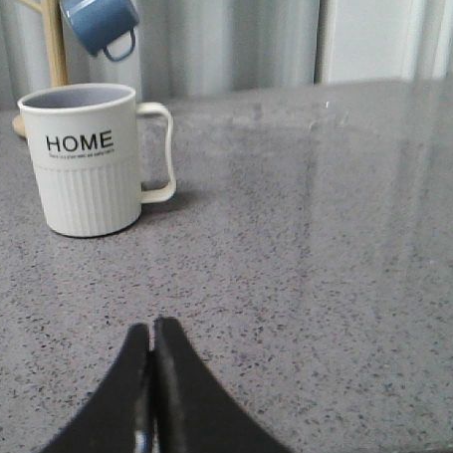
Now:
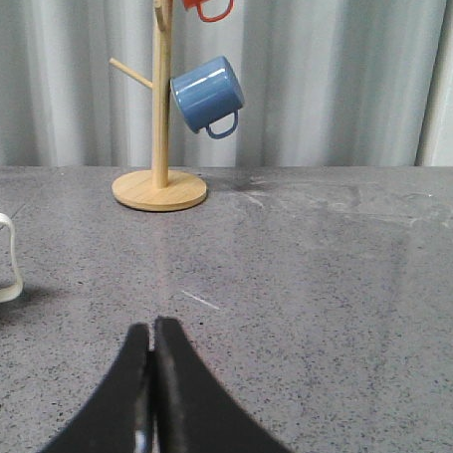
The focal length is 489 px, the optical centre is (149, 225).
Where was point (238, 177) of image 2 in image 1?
hidden
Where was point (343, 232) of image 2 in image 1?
[247, 138]
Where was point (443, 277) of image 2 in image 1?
[339, 160]
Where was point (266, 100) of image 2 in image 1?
[166, 29]
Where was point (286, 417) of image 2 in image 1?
[192, 282]
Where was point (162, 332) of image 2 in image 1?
on the gripper
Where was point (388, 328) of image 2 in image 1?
[289, 203]
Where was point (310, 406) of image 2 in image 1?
[215, 271]
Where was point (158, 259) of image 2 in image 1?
hidden
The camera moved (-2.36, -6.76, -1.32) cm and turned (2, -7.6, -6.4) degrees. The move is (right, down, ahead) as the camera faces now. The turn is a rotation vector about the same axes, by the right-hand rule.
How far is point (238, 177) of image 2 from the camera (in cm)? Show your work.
Same point in image 1: hidden, so can't triangulate
Depth: about 71.2 cm
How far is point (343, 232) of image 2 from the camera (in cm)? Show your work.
Same point in image 1: (247, 138)
Lens distortion: small
With the camera's turn undone = (247, 138) rotated by (-2, 7.6, 6.4) degrees = (324, 168)
Parallax in y = 168 - 232 = -64 px
Pixels from centre = 168 - 225 = -57 px
Depth = (focal length * move down - pixels from centre * move ahead) / parallax = (489 * (-6.76) - (-57) * (-1.32)) / (-64) = (-3305.64 - 75.24) / (-64) = -3380.88 / (-64) = 52.8 cm
